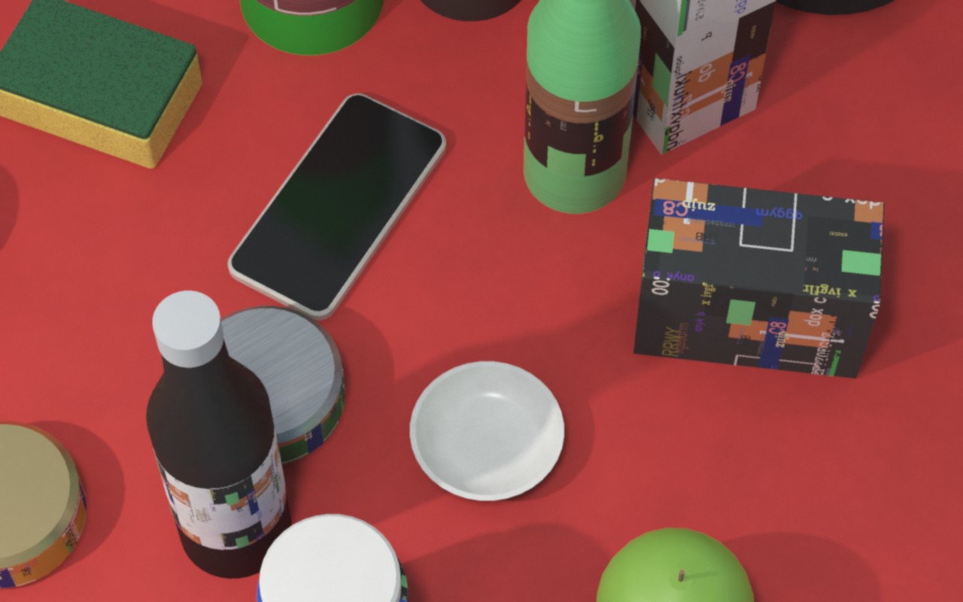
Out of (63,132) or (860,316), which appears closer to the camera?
(860,316)

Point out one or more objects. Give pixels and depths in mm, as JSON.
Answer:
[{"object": "bowl", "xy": [487, 430], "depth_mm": 1238}, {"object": "box", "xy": [759, 278], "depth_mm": 1188}]

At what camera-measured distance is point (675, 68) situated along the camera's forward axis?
1.25m

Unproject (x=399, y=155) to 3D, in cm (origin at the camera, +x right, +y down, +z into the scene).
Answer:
(-4.7, -8.4, 131.9)

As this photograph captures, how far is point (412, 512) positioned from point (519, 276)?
0.515ft

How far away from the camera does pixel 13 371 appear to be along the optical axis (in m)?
1.26

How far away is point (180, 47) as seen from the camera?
4.330 ft

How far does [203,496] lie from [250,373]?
68mm

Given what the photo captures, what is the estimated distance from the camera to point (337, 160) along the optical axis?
4.321 feet

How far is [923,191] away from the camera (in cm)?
131.6

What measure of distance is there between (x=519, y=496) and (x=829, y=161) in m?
0.28

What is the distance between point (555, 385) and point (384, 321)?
103mm

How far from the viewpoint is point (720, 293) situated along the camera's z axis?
3.916ft

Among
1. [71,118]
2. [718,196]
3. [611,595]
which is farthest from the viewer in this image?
[71,118]

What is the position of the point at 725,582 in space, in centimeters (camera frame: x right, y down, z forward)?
(12.1, 13.9, 112.6)

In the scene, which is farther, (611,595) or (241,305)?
(241,305)

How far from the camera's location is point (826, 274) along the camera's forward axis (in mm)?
1189

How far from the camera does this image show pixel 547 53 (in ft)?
3.90
